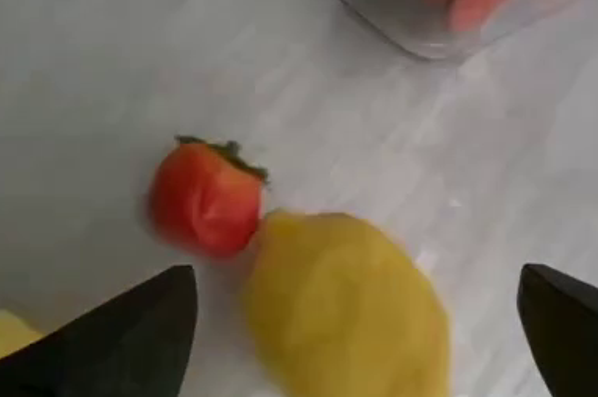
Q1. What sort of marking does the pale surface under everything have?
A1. Faint, soft streaks

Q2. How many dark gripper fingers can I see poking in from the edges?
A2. There are two dark gripper fingers in view.

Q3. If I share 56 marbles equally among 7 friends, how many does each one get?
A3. Each friend gets 8 marbles.

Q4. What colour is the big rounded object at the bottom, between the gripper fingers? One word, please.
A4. Yellow

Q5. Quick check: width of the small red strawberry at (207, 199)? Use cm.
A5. 3.0 cm

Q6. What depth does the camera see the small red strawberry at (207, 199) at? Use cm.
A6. 12.7 cm

